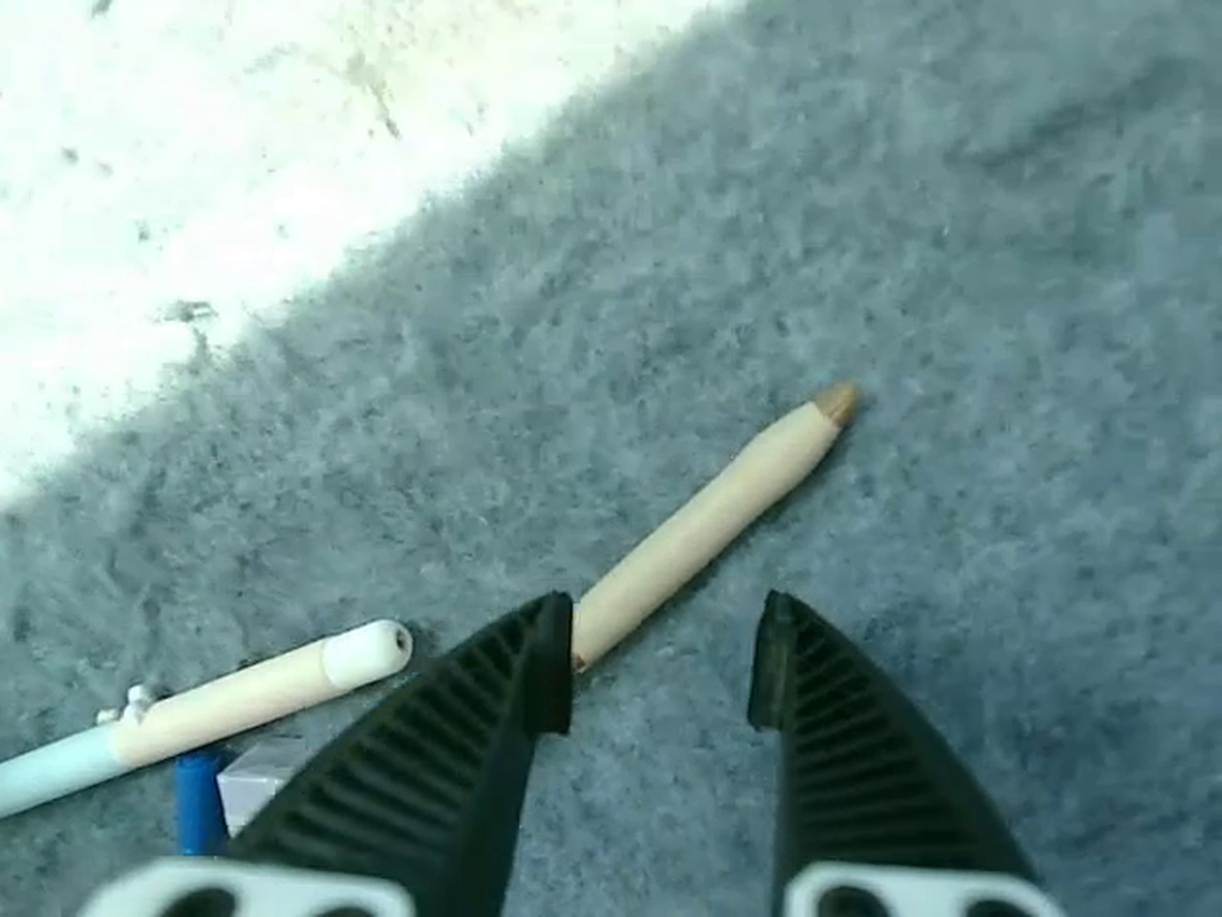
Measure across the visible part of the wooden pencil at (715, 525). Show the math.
Physical size: about 1.0 cm
Opposite edges: (692, 499), (730, 542)
Apparent size = sqrt((730 - 692)^2 + (542 - 499)^2) = 57 px
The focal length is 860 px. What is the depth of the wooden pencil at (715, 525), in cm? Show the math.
Distance from the camera = focal length * physical size / apparent size = 860 * 1.0 / 57 = 15.1 cm
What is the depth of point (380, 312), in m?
0.165
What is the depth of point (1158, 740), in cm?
15.7
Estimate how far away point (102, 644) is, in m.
0.197
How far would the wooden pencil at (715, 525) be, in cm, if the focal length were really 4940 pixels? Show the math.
Distance from the camera = focal length * physical size / apparent size = 4940 * 1.0 / 57 = 86.7 cm
